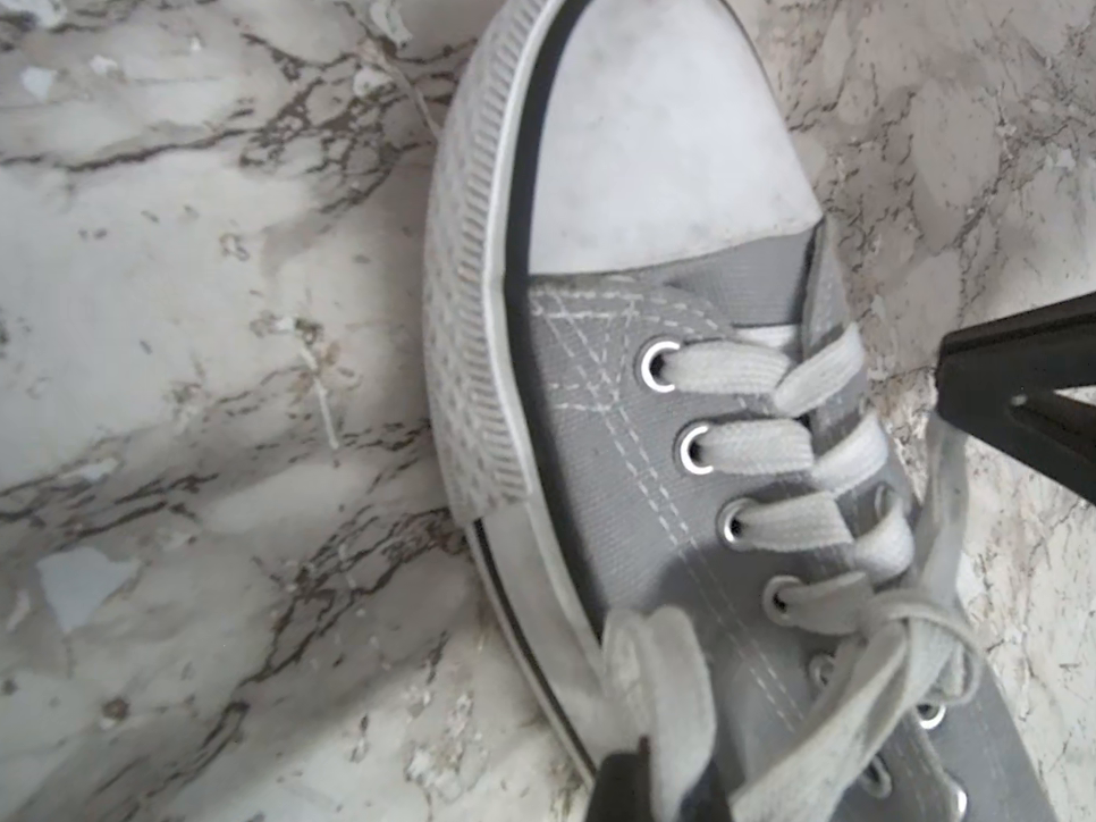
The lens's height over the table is 5.2 inches.
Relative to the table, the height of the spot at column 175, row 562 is 0.0 inches.
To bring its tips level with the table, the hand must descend 2.0 inches.
